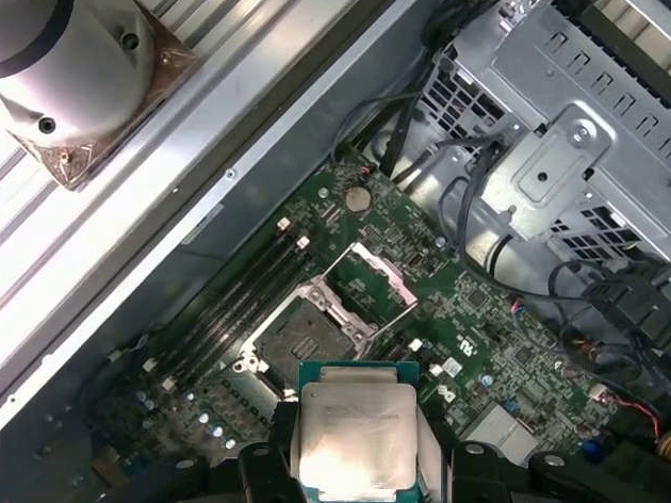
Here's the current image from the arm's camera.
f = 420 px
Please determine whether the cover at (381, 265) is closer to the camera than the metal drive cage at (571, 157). no
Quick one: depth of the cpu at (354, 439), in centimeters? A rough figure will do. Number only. 15
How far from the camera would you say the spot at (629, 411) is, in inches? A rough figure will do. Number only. 13
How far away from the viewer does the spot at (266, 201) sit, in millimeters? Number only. 301
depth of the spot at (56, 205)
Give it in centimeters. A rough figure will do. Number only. 36
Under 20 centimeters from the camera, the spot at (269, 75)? no
